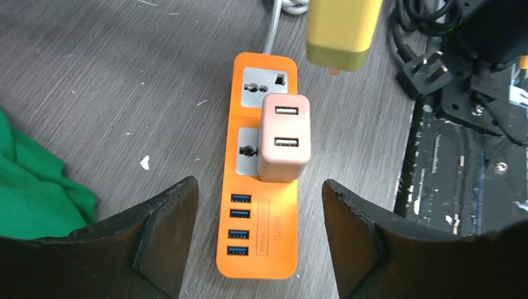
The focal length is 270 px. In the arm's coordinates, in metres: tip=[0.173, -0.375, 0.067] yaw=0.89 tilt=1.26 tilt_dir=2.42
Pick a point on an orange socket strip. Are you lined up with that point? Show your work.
Orange socket strip: at (257, 227)
Where the gripper would land, going straight down: (255, 193)
Offset right in the image: about 0.002 m
Offset up in the image: about -0.022 m
Image right, in the arm's axes = (cos(yaw), sin(yaw)) = (cos(0.89), sin(0.89)) = (0.629, 0.777)
Image up, in the arm's axes = (-sin(yaw), cos(yaw)) = (-0.777, 0.629)
Move = offset right * image right + offset up * image up = 0.002 * (0.629, 0.777) + (-0.022) * (-0.777, 0.629) = (0.018, -0.012) m
New position = tip + move = (0.173, -0.375) + (0.018, -0.012) = (0.191, -0.387) m
Distance to move = sqrt(0.018^2 + (-0.012)^2) = 0.022 m
Lined up (within 0.02 m)? 0.022 >= 0.02, so no
